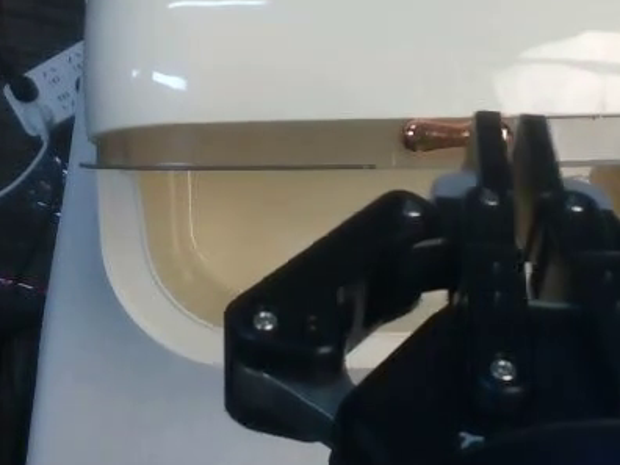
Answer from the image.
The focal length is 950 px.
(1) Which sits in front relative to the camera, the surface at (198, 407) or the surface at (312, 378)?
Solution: the surface at (312, 378)
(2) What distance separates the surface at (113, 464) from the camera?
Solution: 66.1 centimeters
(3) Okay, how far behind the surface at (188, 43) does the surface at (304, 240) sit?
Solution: 25.6 centimeters
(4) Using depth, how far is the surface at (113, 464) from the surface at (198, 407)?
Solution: 7.1 centimeters
